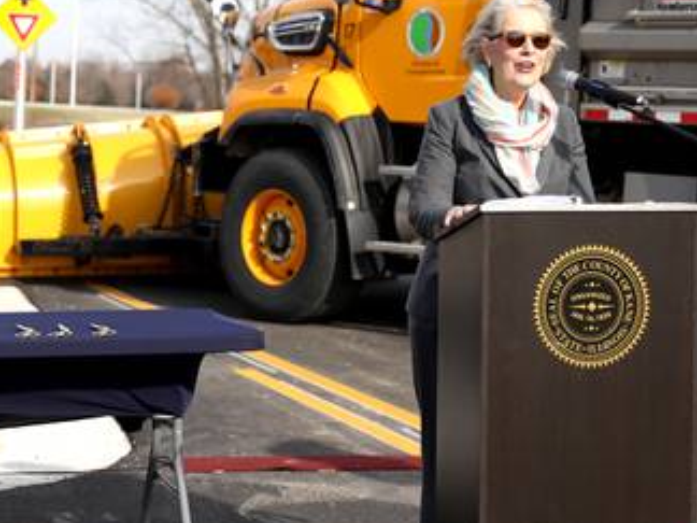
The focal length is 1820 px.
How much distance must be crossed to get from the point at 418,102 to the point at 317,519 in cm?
557

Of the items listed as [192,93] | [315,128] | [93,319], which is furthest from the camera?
[192,93]

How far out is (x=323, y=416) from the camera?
8.93 m

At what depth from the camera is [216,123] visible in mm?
14509

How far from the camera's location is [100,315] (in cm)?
640

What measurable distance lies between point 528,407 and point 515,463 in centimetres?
15

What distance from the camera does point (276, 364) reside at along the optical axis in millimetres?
10590

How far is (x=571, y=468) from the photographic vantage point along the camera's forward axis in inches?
191

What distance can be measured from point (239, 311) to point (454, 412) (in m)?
8.11

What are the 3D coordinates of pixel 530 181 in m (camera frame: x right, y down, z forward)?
(0.53, -0.23, 5.38)

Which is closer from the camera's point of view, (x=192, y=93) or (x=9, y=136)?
(x=9, y=136)

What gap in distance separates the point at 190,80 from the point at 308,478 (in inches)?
2537

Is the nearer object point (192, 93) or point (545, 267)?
point (545, 267)

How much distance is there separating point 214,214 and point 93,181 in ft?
3.24

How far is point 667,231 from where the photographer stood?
15.9 ft

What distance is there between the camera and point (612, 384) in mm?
4865

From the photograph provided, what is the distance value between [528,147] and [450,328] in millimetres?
695

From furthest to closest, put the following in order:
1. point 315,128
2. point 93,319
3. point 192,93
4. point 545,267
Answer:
point 192,93 → point 315,128 → point 93,319 → point 545,267

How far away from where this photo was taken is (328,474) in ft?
24.9

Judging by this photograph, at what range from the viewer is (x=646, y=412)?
490 cm

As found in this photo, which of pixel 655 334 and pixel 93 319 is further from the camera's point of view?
pixel 93 319

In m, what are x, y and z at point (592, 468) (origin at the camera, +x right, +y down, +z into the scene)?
(0.64, 0.54, 4.86)

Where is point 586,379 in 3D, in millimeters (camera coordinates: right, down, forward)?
(621, 309, 4848)
